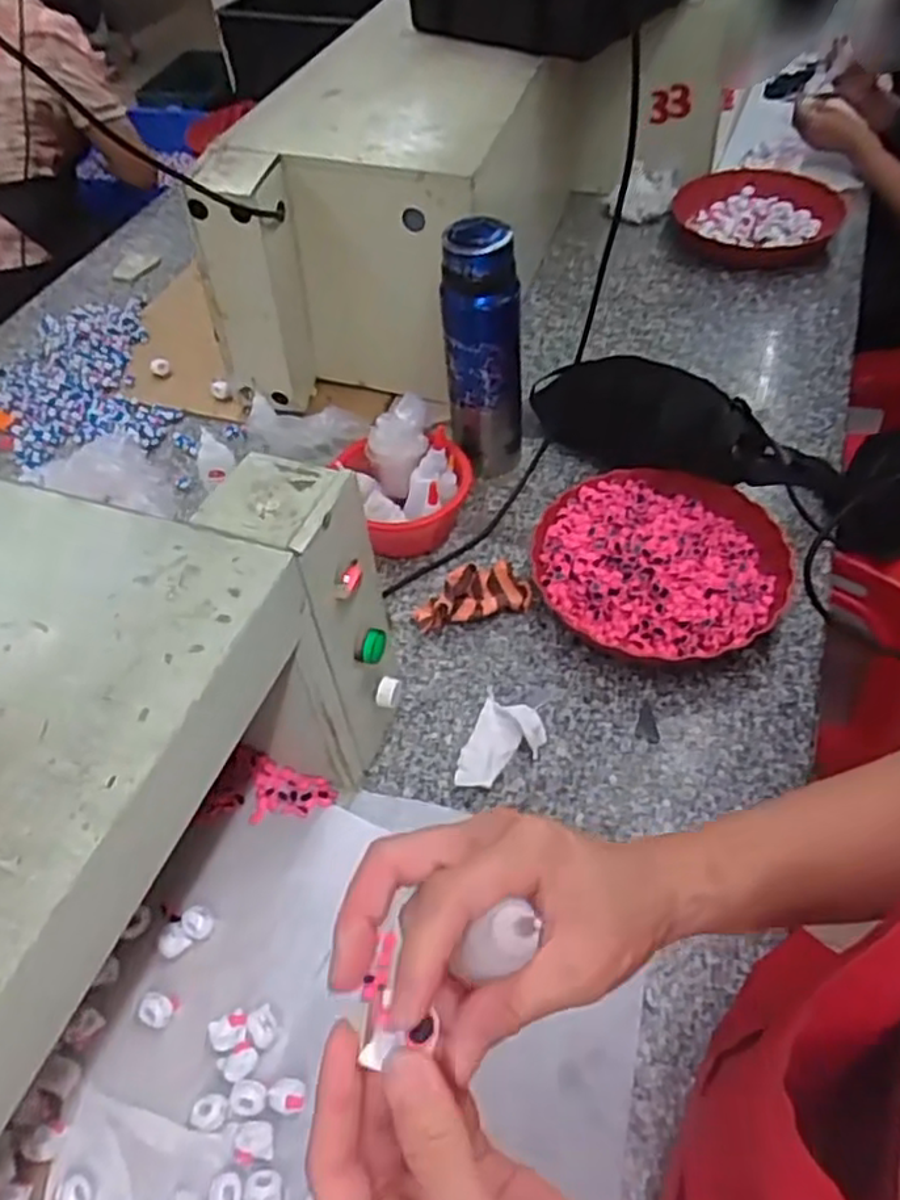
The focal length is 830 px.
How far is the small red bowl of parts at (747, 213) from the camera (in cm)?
126.5
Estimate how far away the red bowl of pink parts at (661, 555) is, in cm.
83.5
